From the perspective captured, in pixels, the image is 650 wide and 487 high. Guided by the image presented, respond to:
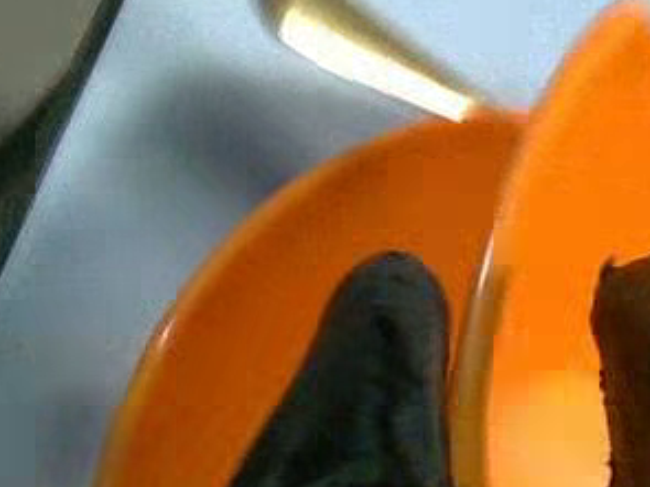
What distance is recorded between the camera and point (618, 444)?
0.080 meters

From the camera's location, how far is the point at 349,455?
0.217 ft

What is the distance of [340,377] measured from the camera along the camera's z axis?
0.239 feet

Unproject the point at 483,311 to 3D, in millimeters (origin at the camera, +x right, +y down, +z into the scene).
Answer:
(17, 7, 96)

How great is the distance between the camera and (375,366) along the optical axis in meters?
0.074

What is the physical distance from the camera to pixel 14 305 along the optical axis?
14.4cm

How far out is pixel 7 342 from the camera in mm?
141

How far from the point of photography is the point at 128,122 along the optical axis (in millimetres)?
169

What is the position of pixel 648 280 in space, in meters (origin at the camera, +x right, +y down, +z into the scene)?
(0.032, 0.004, 0.085)

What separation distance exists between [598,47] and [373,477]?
0.336 feet

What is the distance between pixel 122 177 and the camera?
0.537 ft

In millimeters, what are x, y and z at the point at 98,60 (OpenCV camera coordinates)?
(-41, -34, 172)

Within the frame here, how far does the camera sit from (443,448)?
0.227 feet
